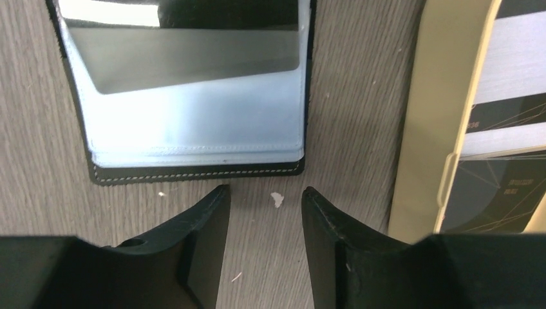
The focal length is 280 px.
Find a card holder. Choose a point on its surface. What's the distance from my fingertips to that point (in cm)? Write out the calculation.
Where the fingertips would meet: at (264, 191), depth ~ 14.9 cm
Card holder: at (213, 125), depth ~ 12.6 cm
Ahead = object depth - fingertip depth = 12.6 - 14.9 = -2.3 cm
Right of the fingertips ~ -2.2 cm
Down from the fingertips ~ -3.3 cm
Distance = sqrt(ahead**2 + right**2 + down**2) = sqrt((-2.3)**2 + (-2.2)**2 + (-3.3)**2) = 4.6 cm
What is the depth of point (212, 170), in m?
0.134
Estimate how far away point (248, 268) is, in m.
0.179
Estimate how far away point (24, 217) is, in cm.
14.5
